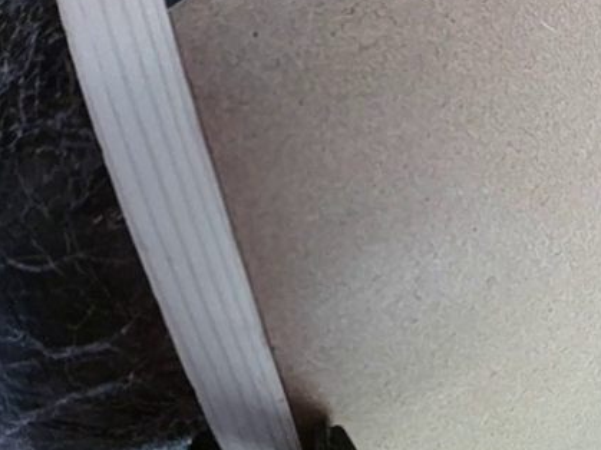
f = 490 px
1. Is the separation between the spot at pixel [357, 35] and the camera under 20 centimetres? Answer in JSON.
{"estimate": true}
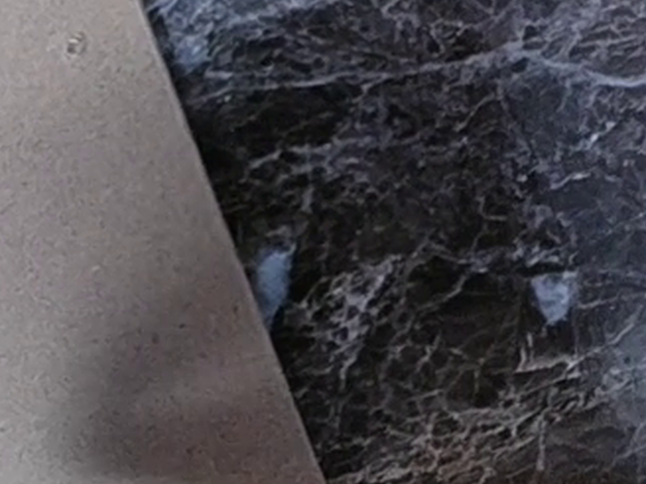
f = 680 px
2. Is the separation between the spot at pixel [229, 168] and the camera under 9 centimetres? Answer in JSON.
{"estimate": false}
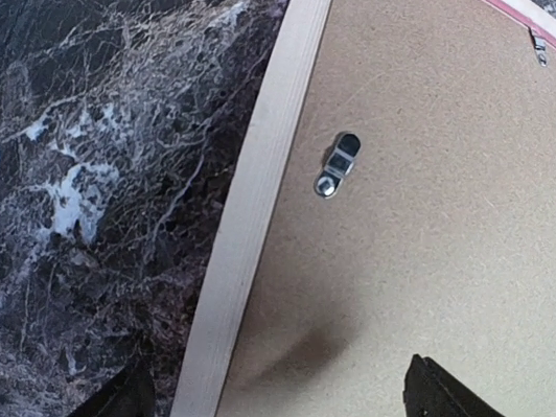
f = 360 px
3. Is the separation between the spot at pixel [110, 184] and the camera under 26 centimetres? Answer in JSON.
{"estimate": true}
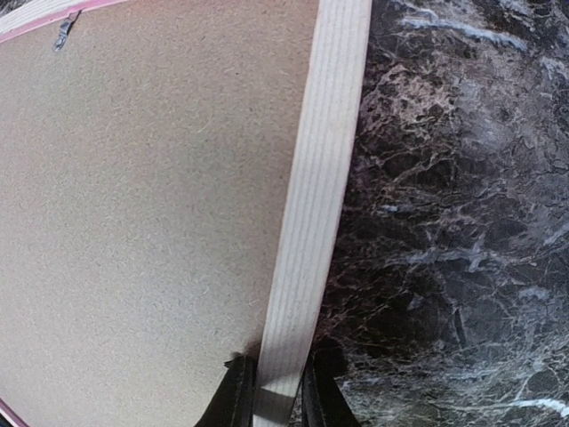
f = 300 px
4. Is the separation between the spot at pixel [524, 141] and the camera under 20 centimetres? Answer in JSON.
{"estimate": true}
